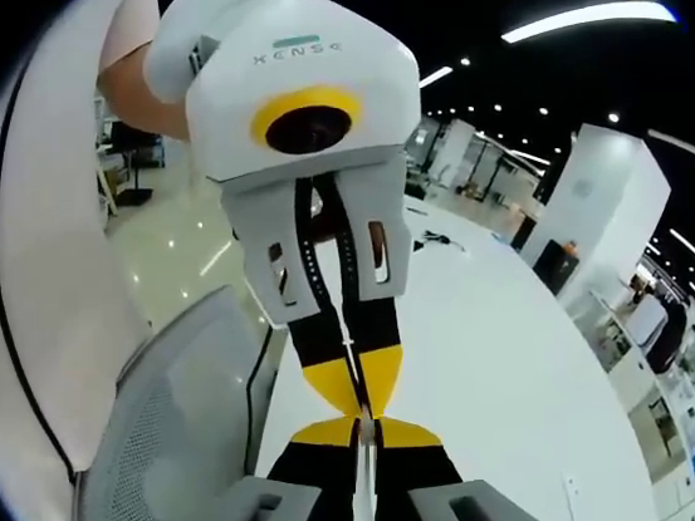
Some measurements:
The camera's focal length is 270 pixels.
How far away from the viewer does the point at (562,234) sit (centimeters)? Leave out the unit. 216.6
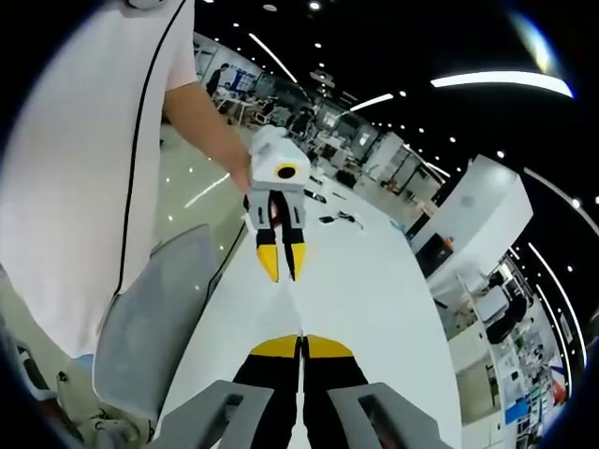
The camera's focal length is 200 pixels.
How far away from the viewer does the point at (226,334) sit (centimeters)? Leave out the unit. 39.8
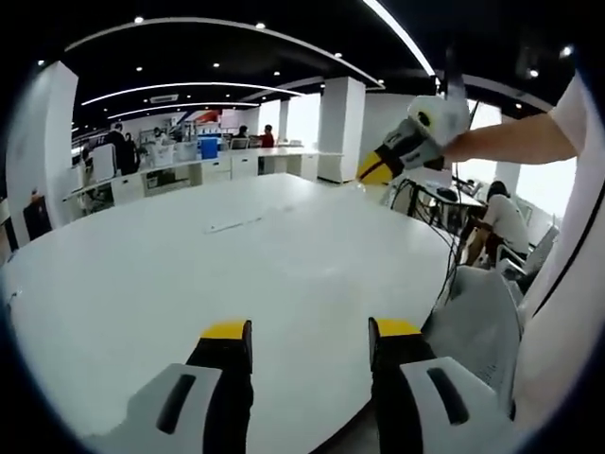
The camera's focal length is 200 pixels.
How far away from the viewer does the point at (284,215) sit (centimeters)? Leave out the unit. 70.6
